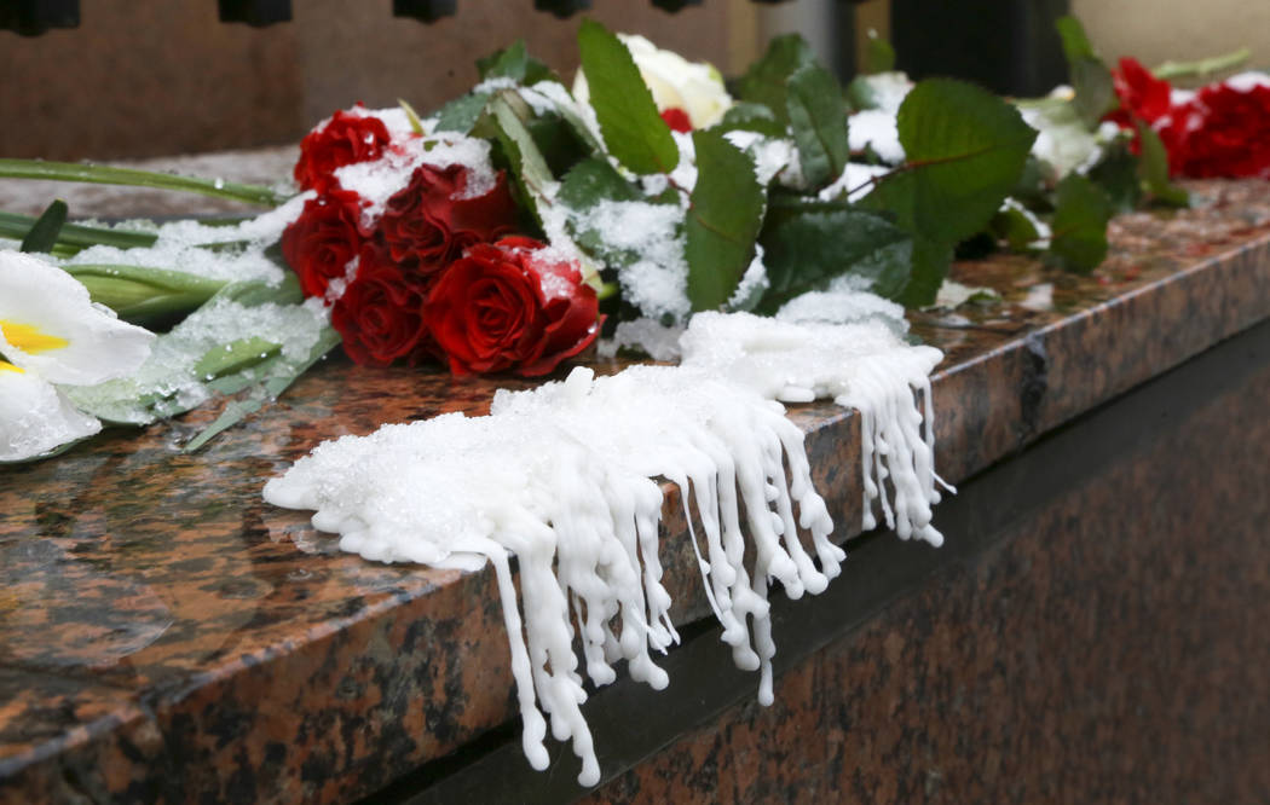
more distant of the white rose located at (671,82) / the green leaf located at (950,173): white rose
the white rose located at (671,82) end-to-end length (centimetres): 7
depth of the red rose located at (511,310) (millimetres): 644
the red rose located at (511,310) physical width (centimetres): 6
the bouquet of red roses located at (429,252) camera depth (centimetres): 66
